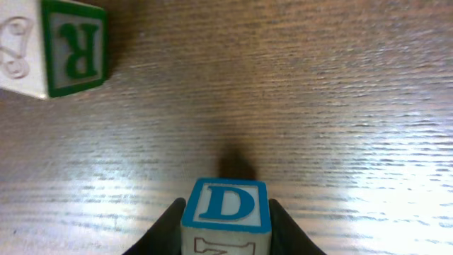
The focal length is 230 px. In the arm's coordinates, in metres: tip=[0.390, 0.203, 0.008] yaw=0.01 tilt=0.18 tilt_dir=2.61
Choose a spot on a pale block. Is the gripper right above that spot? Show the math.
Pale block: at (225, 222)
Where the gripper would land: (229, 189)
Gap right in the picture ≈ 0.004 m
Gap up in the picture ≈ 0.012 m (measured parallel to the ground, though from here the point appears below the landing spot)
Picture right, in the arm's axes = (cos(yaw), sin(yaw)) = (cos(0.01), sin(0.01)) = (1.000, 0.010)
Picture up, in the arm's axes = (-sin(yaw), cos(yaw)) = (-0.010, 1.000)
Move = gap right × picture right + gap up × picture up = 0.004 × (1.000, 0.010) + 0.012 × (-0.010, 1.000) = (0.004, 0.012) m
New position = tip + move = (0.390, 0.203) + (0.004, 0.012) = (0.394, 0.215) m
Distance to move = √(0.004² + 0.012²) = 0.013 m
Lined up (within 0.02 m)? 0.013 < 0.02, so yes
